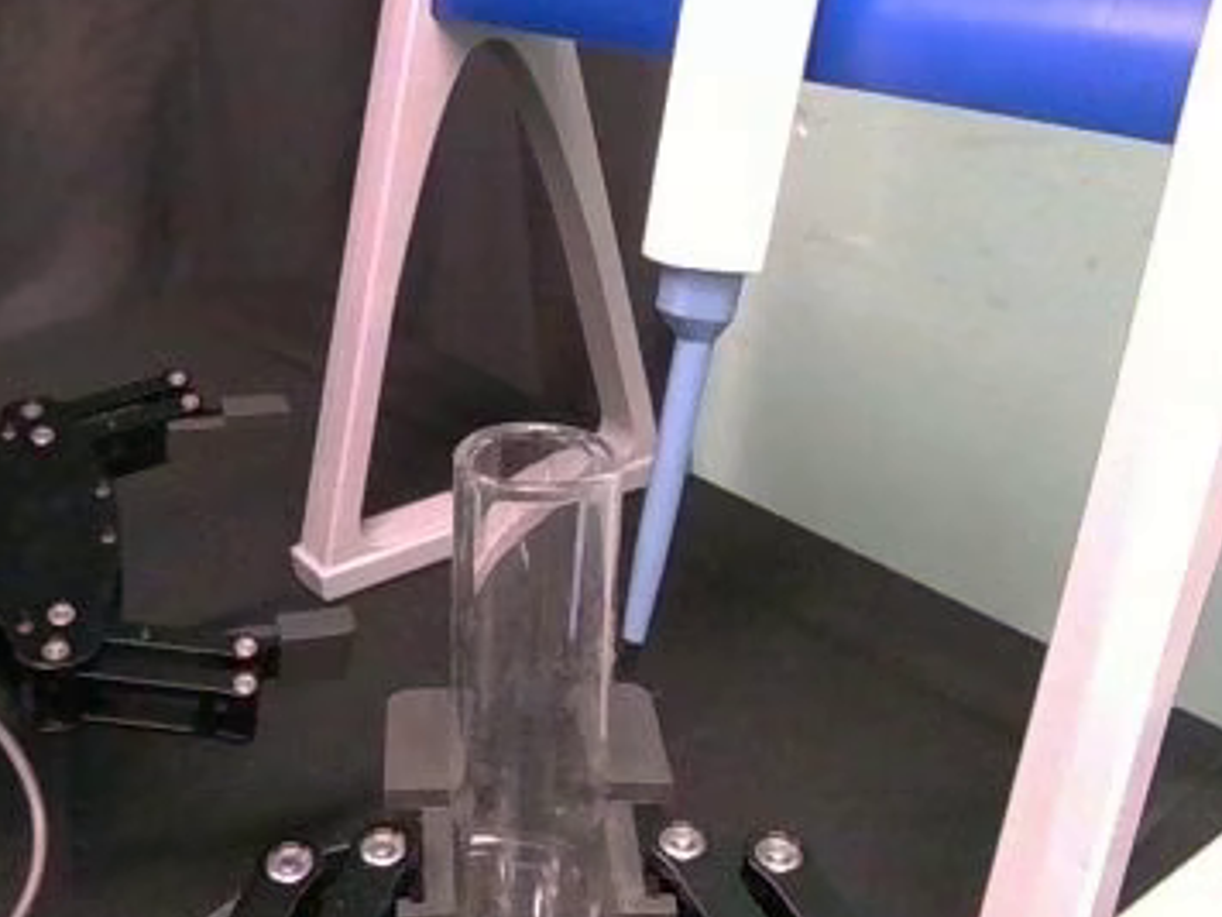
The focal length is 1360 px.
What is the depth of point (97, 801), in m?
0.40
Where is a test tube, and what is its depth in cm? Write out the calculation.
Position in the image: (537, 485)
Edge pixels: (458, 714), (605, 714)
Apparent size = 605 - 458 = 147 px
Physical size ~ 1.5 cm
Distance from the camera = focal length * physical size / apparent size = 1360 * 1.5 / 147 = 13.9 cm
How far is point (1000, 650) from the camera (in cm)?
45.1
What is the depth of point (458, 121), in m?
0.86
